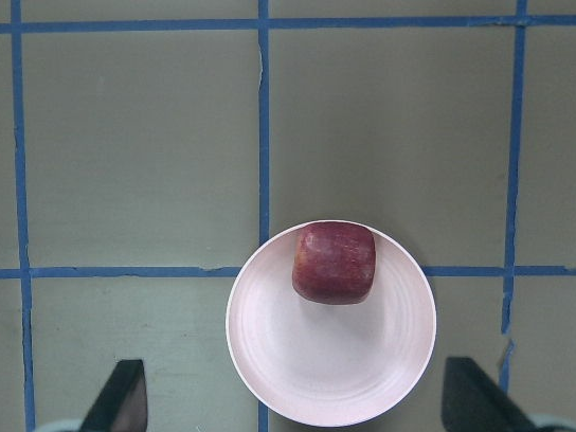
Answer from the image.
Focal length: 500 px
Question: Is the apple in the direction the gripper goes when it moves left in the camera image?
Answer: no

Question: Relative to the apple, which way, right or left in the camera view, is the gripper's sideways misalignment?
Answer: left

